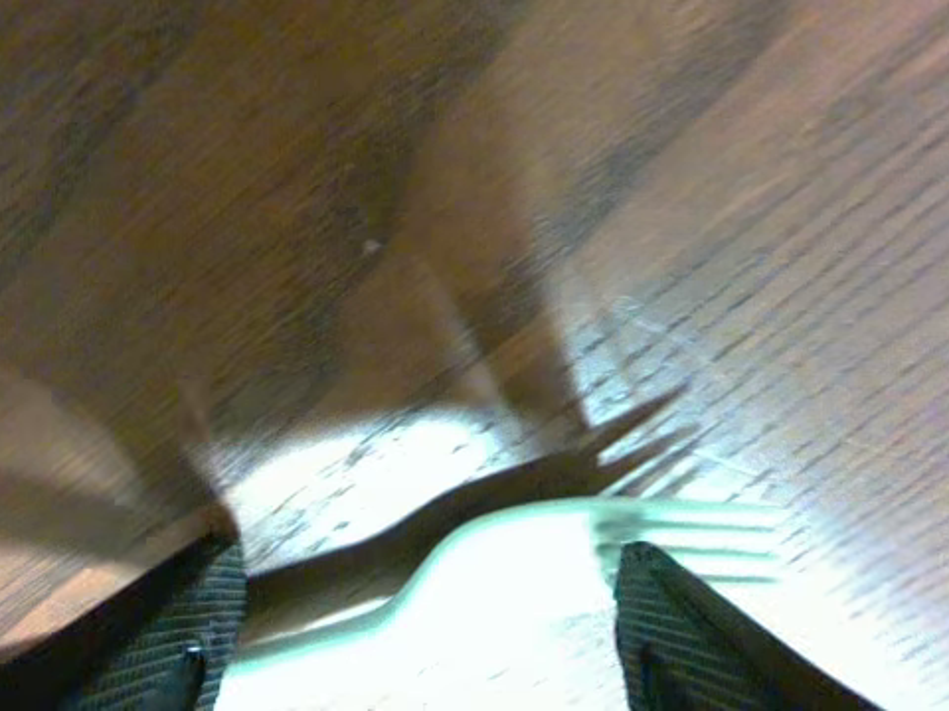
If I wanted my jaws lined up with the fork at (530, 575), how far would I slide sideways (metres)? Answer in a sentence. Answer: To be in line with the fork at (530, 575), the fingertips should slide 0.018 m right.
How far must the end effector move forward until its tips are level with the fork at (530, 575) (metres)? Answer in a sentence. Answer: Projected onto the approach axis, the distance from the fingertips to the fork at (530, 575) comes to 0.010 m.
